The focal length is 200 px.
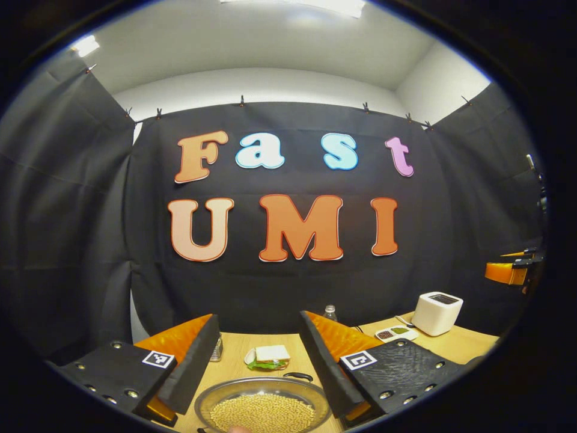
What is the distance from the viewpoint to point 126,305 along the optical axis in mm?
559

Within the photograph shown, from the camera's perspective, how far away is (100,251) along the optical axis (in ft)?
1.741

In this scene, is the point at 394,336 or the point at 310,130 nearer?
the point at 394,336

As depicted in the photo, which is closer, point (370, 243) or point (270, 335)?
point (270, 335)

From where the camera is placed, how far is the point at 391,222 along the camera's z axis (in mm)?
805

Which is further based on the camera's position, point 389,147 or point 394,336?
point 389,147

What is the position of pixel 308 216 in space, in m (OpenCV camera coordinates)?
(0.084, -0.001, 0.794)

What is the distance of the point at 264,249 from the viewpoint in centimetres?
76.8

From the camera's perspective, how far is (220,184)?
78.9cm

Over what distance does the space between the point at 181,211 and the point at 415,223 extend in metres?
1.131

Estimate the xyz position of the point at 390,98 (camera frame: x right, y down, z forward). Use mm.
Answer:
(790, -945, 983)

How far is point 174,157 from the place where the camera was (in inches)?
31.62

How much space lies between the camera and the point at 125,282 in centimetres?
59.9

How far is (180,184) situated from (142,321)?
32.72 inches

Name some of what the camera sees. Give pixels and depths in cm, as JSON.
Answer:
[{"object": "wooden table", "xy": [234, 361], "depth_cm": 44.7}]

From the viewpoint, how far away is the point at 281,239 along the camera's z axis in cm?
77.9

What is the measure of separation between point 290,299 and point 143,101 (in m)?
1.763

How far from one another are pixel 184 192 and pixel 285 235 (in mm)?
511
